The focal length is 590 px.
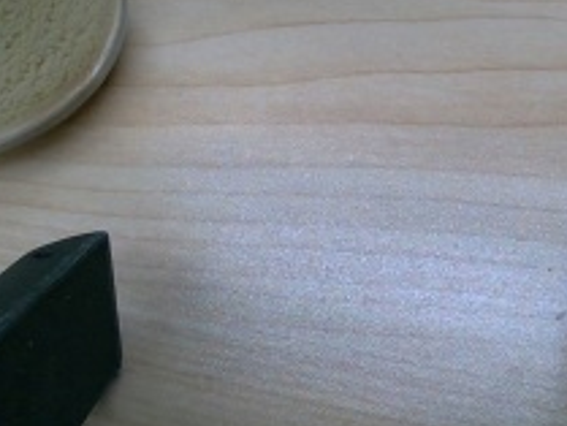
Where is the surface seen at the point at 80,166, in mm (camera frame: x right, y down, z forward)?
(-34, -8, 100)

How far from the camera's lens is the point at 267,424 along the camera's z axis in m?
0.078

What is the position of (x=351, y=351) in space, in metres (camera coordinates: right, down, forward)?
(0.010, 0.019, 0.082)

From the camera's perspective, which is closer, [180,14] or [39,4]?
[39,4]

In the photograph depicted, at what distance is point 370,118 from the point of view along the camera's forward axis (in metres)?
0.101

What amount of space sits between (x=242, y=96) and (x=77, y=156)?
3.0 cm

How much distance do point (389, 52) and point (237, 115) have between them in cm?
3.1

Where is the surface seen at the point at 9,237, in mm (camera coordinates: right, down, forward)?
(-43, 4, 95)

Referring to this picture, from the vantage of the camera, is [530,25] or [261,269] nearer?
[261,269]

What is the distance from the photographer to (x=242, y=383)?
0.266 ft

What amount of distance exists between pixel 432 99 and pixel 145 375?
0.215ft

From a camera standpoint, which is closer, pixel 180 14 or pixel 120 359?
pixel 120 359

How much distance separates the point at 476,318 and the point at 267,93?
5.2cm

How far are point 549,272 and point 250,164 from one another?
1.96 inches

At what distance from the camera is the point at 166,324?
3.39 inches

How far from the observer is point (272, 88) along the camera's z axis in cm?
10.6

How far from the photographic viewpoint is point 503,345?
0.267 ft

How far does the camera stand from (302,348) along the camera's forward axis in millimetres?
83

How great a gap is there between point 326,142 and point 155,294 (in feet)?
0.122

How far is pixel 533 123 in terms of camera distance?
9.9 cm

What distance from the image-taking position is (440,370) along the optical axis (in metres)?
0.080
